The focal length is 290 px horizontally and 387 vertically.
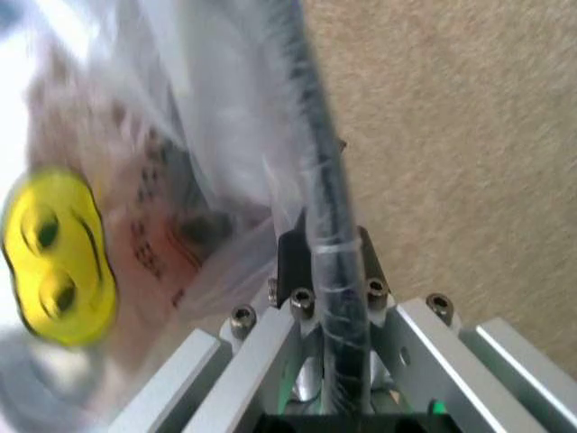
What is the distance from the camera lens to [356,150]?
1.252 feet

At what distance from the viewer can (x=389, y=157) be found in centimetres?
35.5

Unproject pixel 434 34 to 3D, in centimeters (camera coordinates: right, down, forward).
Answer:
(16.2, -15.1, 31.7)

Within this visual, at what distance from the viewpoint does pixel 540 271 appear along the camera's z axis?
0.27m

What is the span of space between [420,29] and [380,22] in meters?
0.05

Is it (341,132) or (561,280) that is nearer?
(561,280)

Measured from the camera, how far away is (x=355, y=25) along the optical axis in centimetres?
37.2

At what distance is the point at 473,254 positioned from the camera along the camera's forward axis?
0.992ft

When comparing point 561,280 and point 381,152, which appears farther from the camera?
point 381,152

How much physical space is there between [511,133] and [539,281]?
10.8 cm

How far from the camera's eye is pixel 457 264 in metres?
0.31

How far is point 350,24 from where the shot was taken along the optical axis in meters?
0.38

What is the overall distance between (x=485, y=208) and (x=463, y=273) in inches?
2.17

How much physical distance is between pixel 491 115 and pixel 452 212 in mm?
80

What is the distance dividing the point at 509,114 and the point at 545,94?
27 mm

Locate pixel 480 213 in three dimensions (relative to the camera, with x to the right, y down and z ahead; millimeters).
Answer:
(200, -4, 296)

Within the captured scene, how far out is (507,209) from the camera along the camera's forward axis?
28.2 cm

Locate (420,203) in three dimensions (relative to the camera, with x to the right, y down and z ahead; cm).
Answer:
(15.5, -1.3, 33.5)

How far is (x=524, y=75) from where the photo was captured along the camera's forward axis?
0.879 ft

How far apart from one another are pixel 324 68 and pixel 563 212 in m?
0.29

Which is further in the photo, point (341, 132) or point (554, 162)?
point (341, 132)
